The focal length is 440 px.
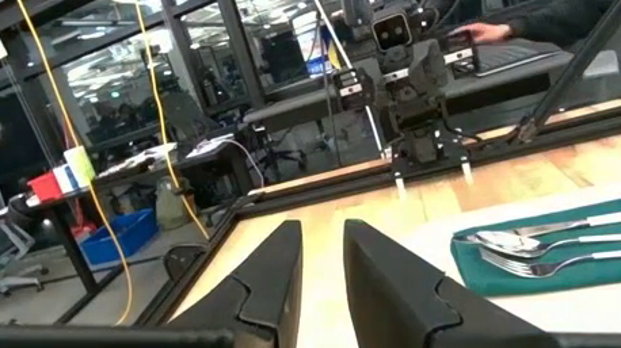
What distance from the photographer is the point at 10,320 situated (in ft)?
10.095

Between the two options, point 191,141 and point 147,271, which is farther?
point 147,271

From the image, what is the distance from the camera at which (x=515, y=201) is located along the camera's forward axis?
1.933ft

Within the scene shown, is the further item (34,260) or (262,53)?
(34,260)

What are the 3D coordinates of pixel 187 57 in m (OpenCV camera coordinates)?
(-1.043, -0.986, 3.625)

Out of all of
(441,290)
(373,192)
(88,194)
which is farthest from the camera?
(88,194)

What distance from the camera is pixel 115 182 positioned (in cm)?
227.8

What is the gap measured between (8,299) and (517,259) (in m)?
4.219

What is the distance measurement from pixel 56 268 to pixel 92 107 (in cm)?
152.1

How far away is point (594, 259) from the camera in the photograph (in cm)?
43.0

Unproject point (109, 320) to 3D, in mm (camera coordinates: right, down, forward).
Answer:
(-1250, 908, 2622)

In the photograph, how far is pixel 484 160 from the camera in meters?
0.750

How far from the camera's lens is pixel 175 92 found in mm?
3749

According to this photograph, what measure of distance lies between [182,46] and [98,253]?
6.191ft

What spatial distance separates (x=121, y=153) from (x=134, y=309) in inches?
73.42

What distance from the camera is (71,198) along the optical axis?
244.8cm

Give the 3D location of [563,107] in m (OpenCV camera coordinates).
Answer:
(0.432, -0.115, 0.787)

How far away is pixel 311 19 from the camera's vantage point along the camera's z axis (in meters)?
1.474

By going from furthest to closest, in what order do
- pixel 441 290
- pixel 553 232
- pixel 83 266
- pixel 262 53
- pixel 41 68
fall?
1. pixel 41 68
2. pixel 83 266
3. pixel 262 53
4. pixel 553 232
5. pixel 441 290

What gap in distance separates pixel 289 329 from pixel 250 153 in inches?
91.84

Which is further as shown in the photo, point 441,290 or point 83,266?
point 83,266

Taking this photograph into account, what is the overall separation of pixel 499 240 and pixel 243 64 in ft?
2.990

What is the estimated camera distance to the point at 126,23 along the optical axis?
3.611 metres
